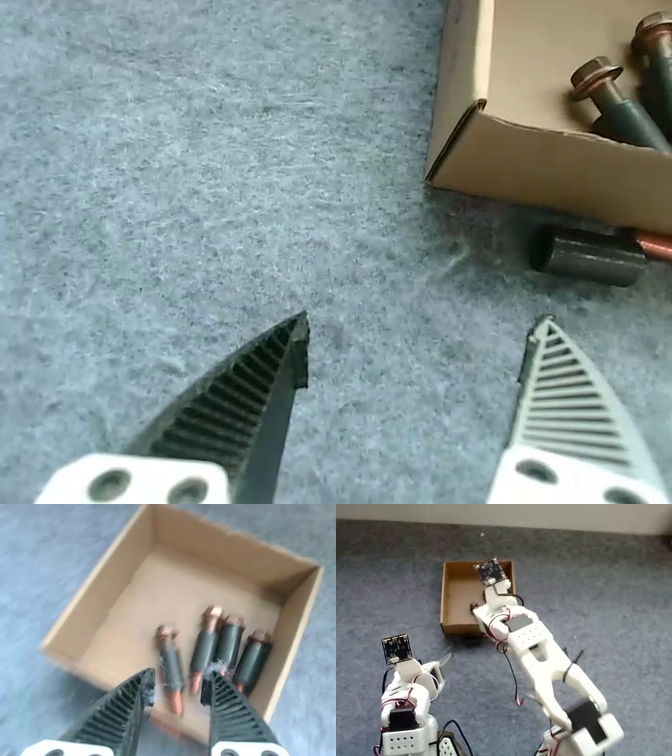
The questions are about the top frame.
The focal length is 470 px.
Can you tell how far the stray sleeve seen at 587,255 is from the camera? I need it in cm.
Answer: 16.7 cm
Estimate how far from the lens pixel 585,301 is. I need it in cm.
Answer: 17.6 cm
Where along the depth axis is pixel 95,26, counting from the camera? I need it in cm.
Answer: 19.8 cm
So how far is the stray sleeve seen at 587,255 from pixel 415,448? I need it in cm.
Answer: 8.9 cm
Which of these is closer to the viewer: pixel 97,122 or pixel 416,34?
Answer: Pixel 97,122
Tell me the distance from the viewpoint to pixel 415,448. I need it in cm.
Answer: 15.3 cm
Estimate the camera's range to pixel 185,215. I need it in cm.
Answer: 17.3 cm
